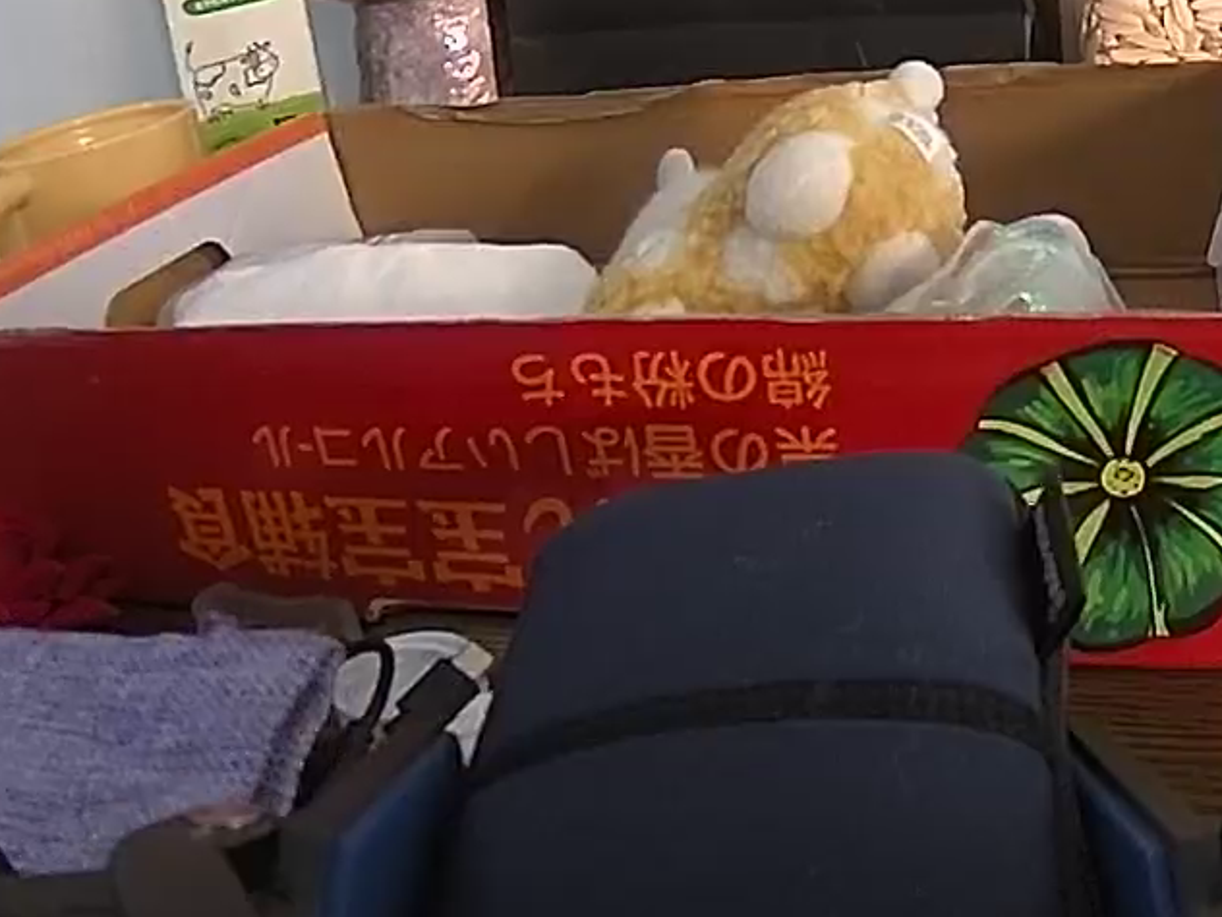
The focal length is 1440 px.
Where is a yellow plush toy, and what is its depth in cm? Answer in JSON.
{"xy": [840, 196], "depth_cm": 29.2}
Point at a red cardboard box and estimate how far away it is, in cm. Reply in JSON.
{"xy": [302, 459], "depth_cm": 28.1}
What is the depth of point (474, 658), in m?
0.265
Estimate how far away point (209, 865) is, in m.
0.086
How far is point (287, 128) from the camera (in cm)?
48.3
